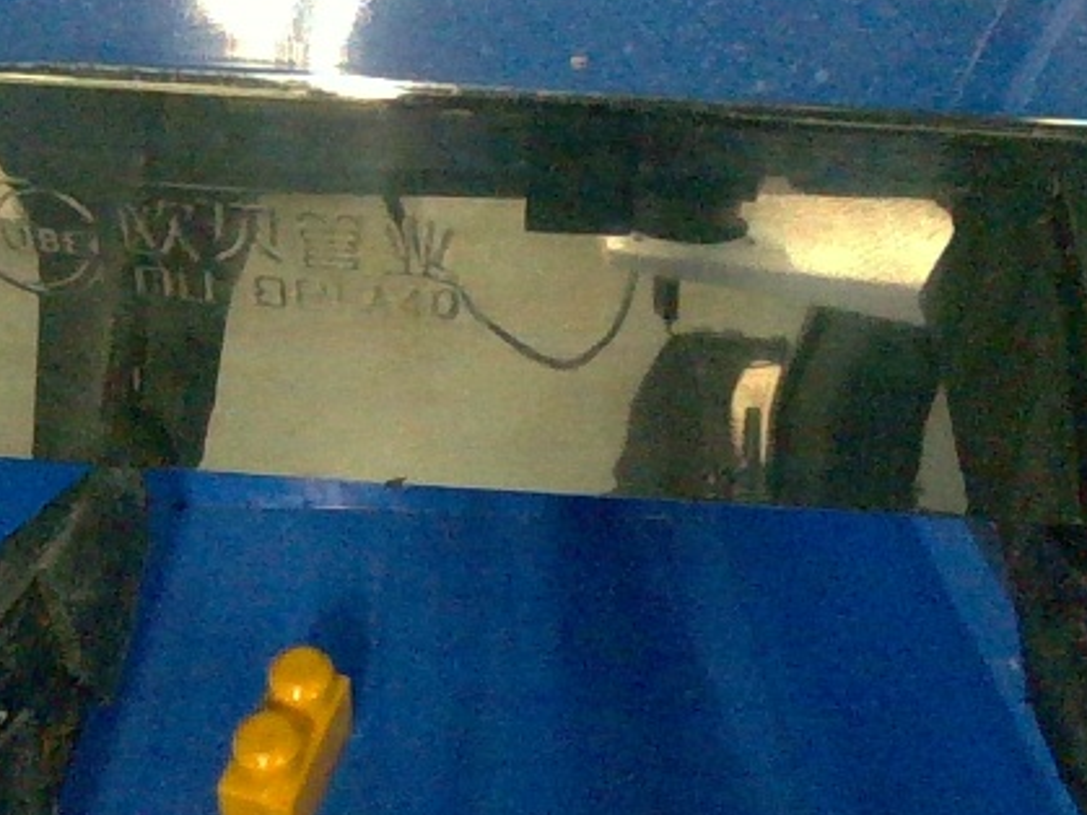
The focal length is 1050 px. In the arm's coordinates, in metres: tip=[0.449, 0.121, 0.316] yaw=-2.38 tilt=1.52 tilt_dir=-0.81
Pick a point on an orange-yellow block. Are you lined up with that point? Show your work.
Orange-yellow block: at (289, 743)
Where the gripper would land if lowered straight down: (564, 510)
Gap right in the image ≈ -0.080 m
Gap up in the image ≈ 0.180 m, after correcting for the viewing angle (in raw pixels, the point is below the landing spot)
Image right, in the arm's axes = (cos(yaw), sin(yaw)) = (cos(-2.38), sin(-2.38)) = (-0.724, -0.690)
Image up, in the arm's axes = (-sin(yaw), cos(yaw)) = (0.690, -0.724)
Move = gap right × image right + gap up × image up = -0.080 × (-0.724, -0.690) + 0.180 × (0.690, -0.724) = (0.182, -0.075) m
New position = tip + move = (0.449, 0.121) + (0.182, -0.075) = (0.631, 0.046) m
Distance to move = √(0.182² + (-0.075)²) = 0.197 m
Lined up (within 0.02 m)? 0.197 ≥ 0.02, so no
